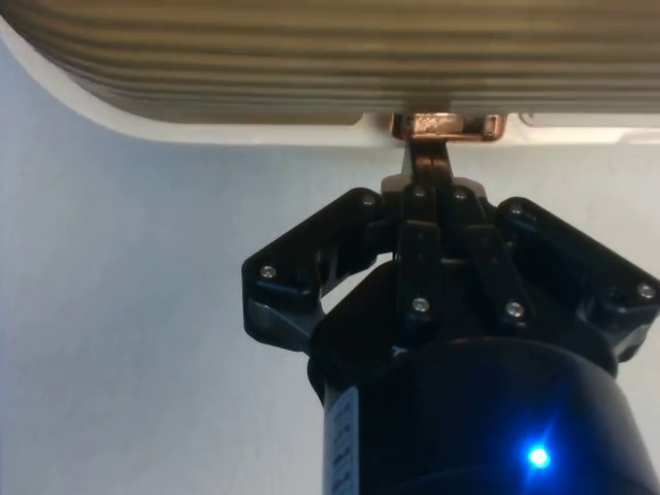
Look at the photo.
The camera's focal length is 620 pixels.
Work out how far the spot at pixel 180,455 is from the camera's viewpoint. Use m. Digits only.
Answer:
0.497
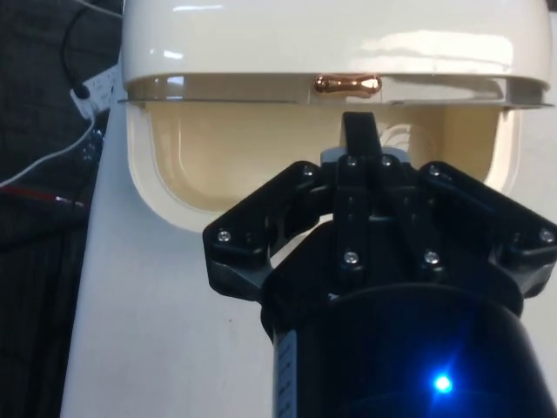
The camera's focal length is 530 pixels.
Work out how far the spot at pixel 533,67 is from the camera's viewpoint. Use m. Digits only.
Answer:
0.353
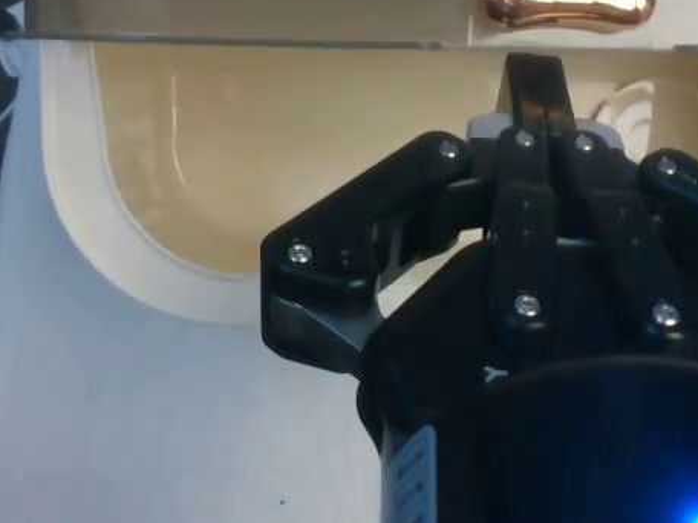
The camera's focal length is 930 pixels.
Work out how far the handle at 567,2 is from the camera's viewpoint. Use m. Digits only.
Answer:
0.237
